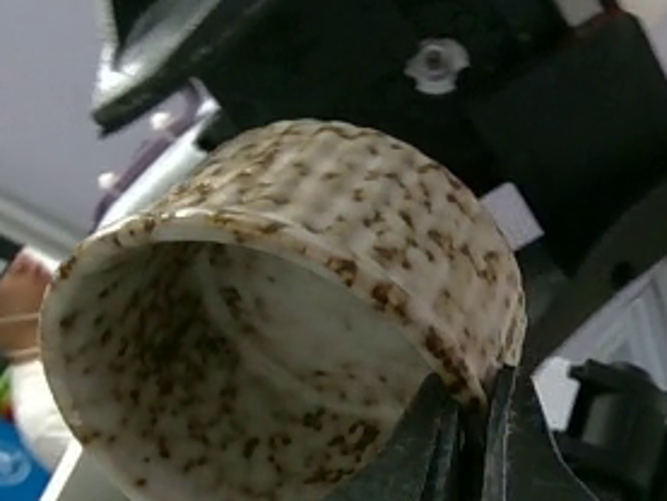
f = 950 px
The extra depth of point (586, 136) over point (314, 208) is 11 cm.
For point (629, 116) versus point (347, 432), the deeper object is point (629, 116).
Point (629, 116) and point (347, 432) sit about 12 cm from each other.
Measured from the camera, point (290, 37) is 24 cm away.
The photo places point (251, 225) at a depth of 13 cm.
